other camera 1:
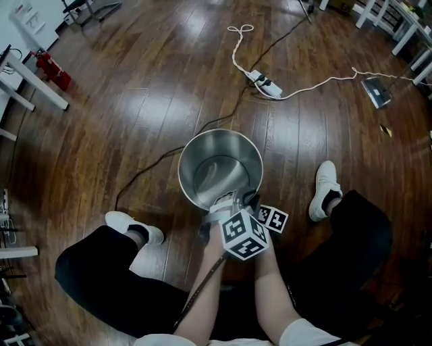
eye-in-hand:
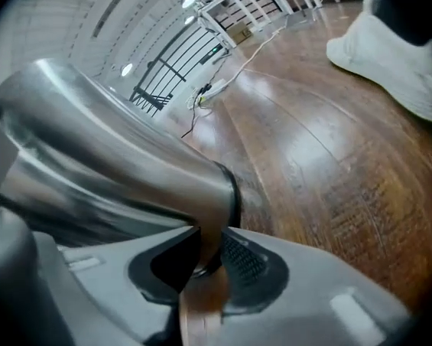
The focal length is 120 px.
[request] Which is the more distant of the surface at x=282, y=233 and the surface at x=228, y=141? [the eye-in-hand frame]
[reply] the surface at x=228, y=141
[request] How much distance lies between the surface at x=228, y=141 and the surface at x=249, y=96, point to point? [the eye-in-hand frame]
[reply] ~0.165 m
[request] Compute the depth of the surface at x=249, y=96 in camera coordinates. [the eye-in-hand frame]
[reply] ~0.288 m
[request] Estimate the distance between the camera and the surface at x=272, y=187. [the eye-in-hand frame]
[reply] ~0.150 m
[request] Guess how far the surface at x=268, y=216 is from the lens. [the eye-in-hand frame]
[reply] ~0.137 m
